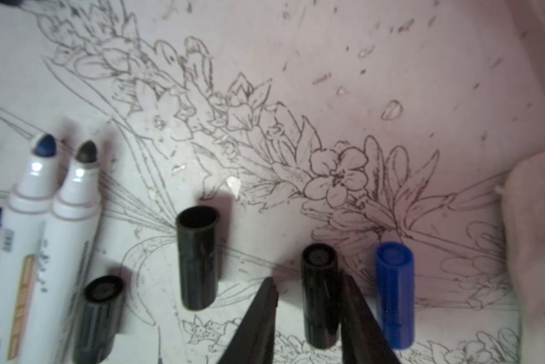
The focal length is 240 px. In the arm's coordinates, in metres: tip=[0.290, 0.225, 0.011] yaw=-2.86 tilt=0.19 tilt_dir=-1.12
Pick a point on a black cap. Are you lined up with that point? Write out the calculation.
Black cap: pixel (198, 219)
Where the gripper would land: (307, 292)
Gap right in the image: about -0.038 m
Gap up in the image: about 0.031 m
Image right, in the arm's axes = (cos(yaw), sin(yaw)) = (cos(-2.86), sin(-2.86)) = (-0.961, -0.278)
Image up, in the arm's axes = (-sin(yaw), cos(yaw)) = (0.278, -0.961)
Move = gap right * image right + gap up * image up = -0.038 * (-0.961, -0.278) + 0.031 * (0.278, -0.961) = (0.045, -0.019) m
Goal = tip + move = (0.290, 0.225) + (0.045, -0.019) = (0.335, 0.206) m
Length of the move = sqrt(0.045^2 + (-0.019)^2) = 0.049 m
Lined up (within 0.02 m)? 0.049 >= 0.02, so no
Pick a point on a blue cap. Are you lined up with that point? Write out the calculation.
Blue cap: pixel (393, 253)
Where the gripper would land: (307, 292)
Gap right in the image: about 0.030 m
Gap up in the image: about 0.021 m
Image right, in the arm's axes = (cos(yaw), sin(yaw)) = (cos(-2.86), sin(-2.86)) = (-0.961, -0.278)
Image up, in the arm's axes = (-sin(yaw), cos(yaw)) = (0.278, -0.961)
Move = gap right * image right + gap up * image up = 0.030 * (-0.961, -0.278) + 0.021 * (0.278, -0.961) = (-0.023, -0.029) m
Goal = tip + move = (0.290, 0.225) + (-0.023, -0.029) = (0.267, 0.196) m
Length of the move = sqrt((-0.023)^2 + (-0.029)^2) = 0.037 m
Lined up (within 0.02 m)? 0.037 >= 0.02, so no
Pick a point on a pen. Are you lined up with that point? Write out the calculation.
Pen: pixel (72, 219)
Where the gripper would land: (307, 292)
Gap right in the image: about -0.078 m
Gap up in the image: about 0.033 m
Image right, in the arm's axes = (cos(yaw), sin(yaw)) = (cos(-2.86), sin(-2.86)) = (-0.961, -0.278)
Image up, in the arm's axes = (-sin(yaw), cos(yaw)) = (0.278, -0.961)
Move = gap right * image right + gap up * image up = -0.078 * (-0.961, -0.278) + 0.033 * (0.278, -0.961) = (0.084, -0.010) m
Goal = tip + move = (0.290, 0.225) + (0.084, -0.010) = (0.374, 0.215) m
Length of the move = sqrt(0.084^2 + (-0.010)^2) = 0.085 m
Lined up (within 0.02 m)? 0.085 >= 0.02, so no
